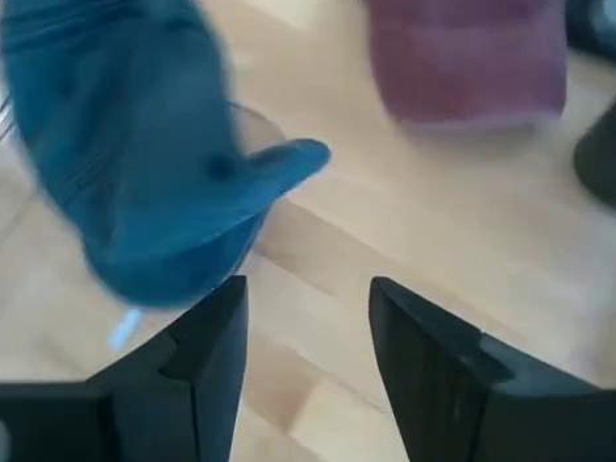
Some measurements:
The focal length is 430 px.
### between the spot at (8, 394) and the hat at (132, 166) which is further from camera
My answer is the hat at (132, 166).

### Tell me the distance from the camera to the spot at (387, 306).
0.092 m.

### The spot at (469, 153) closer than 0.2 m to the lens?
no

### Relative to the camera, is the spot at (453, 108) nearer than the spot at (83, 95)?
no

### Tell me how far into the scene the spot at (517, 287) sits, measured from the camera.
0.324 m from the camera.

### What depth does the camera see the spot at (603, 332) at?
That's 0.318 m.

